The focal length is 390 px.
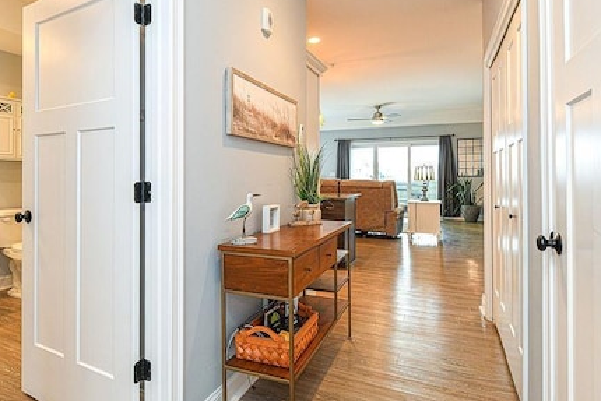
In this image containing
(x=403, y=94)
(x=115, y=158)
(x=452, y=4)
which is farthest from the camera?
(x=403, y=94)

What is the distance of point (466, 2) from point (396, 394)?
317 cm

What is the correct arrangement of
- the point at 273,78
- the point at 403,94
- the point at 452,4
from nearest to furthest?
the point at 273,78, the point at 452,4, the point at 403,94

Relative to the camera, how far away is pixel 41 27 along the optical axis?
1.73 m

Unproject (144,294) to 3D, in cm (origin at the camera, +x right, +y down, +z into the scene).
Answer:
(-65, 38, 157)

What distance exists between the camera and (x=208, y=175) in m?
1.74

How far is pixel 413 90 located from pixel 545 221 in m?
6.21

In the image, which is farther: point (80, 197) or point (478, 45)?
point (478, 45)

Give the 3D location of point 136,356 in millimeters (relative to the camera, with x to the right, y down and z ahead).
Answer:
(-665, 622, 1556)

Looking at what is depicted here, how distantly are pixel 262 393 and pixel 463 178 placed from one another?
9541 millimetres

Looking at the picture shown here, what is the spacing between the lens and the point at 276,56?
2403mm

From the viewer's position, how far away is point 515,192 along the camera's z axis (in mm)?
2195

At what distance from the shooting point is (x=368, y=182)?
696 centimetres

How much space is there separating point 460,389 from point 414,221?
481 cm

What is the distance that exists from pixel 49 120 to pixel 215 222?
3.06 feet

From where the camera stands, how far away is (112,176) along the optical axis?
1541mm

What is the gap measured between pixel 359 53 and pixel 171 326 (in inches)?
168

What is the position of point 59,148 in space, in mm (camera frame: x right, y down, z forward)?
(-1128, -241, 1682)

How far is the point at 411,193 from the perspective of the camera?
35.6 feet

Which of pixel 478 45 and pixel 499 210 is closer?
pixel 499 210

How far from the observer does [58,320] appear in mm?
1743

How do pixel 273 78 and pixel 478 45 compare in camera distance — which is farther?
pixel 478 45

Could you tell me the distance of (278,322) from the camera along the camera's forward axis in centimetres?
214
